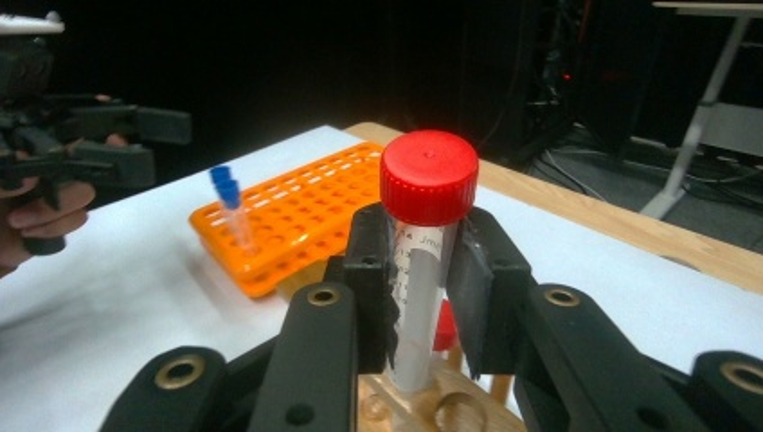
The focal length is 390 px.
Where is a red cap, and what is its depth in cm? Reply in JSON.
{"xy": [430, 162], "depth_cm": 6.7}
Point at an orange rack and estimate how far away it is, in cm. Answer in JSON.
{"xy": [301, 206], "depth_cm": 39.4}
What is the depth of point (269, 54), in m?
1.235
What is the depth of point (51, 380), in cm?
29.6
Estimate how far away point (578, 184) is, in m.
1.688
